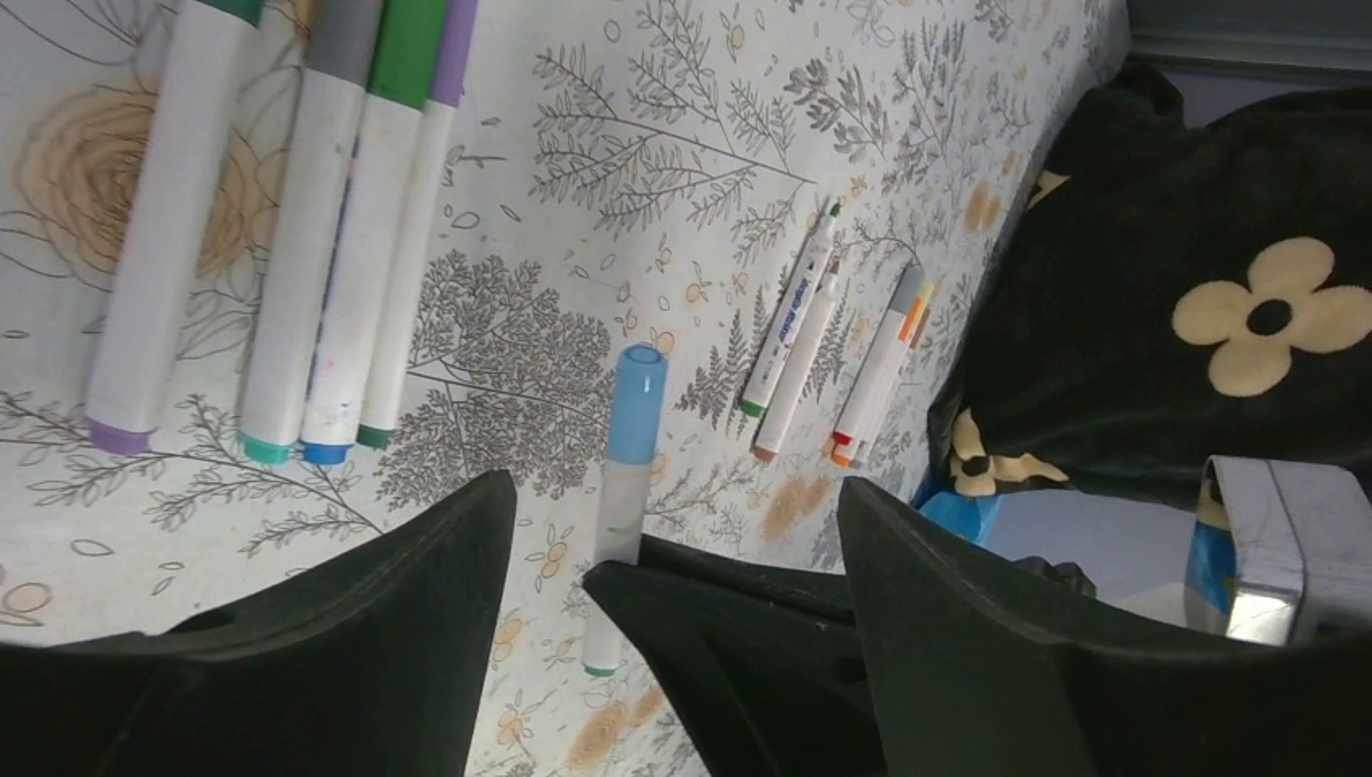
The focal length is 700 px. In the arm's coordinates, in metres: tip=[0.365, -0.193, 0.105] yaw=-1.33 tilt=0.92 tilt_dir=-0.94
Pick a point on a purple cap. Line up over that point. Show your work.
Purple cap: at (117, 441)
Spot straight below the gripper: (423, 344)
Gap right in the image ≈ -0.075 m
Gap up in the image ≈ 0.011 m (as if seen from straight overhead; perspective puts the point's pixel below the landing spot)
Image right, in the arm's axes = (cos(yaw), sin(yaw)) = (cos(-1.33), sin(-1.33)) = (0.238, -0.971)
Image up, in the arm's axes = (-sin(yaw), cos(yaw)) = (0.971, 0.238)
Move = gap right · image right + gap up · image up = -0.075 · (0.238, -0.971) + 0.011 · (0.971, 0.238) = (-0.007, 0.075) m
New position = tip + move = (0.365, -0.193) + (-0.007, 0.075) = (0.358, -0.118) m
Distance to move = √((-0.007)² + 0.075²) = 0.075 m
Lined up before moving (within 0.02 m)? 0.075 ≥ 0.02, so no
